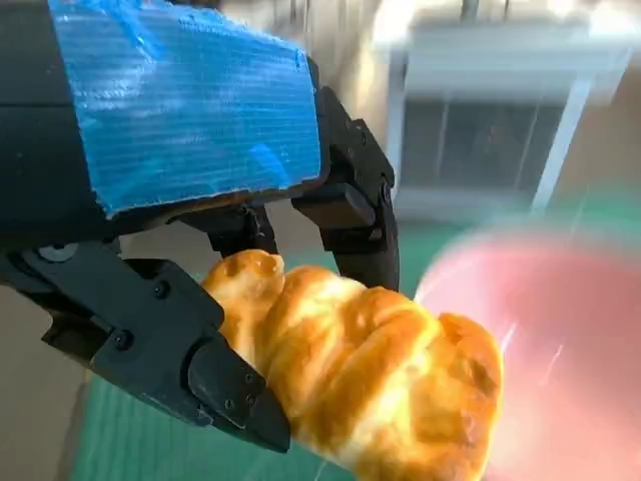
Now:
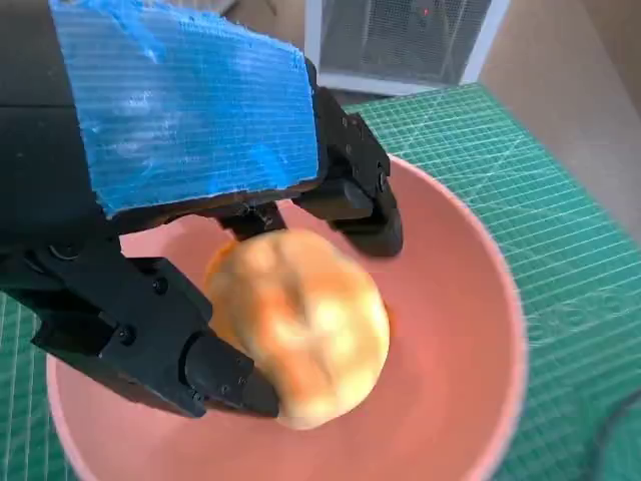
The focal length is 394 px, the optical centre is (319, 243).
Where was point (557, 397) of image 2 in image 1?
out of view
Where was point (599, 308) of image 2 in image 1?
out of view
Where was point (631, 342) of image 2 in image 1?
out of view
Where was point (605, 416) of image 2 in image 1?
out of view
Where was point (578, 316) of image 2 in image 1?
out of view
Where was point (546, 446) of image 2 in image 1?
out of view
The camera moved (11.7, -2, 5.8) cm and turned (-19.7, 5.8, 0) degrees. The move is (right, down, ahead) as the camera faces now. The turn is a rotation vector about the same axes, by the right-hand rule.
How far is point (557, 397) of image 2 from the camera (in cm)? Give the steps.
Same point in image 1: out of view, so can't triangulate
Depth by eye ~ 23.4 cm
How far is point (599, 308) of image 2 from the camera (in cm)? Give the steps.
Same point in image 1: out of view, so can't triangulate
Depth by eye ~ 26.9 cm
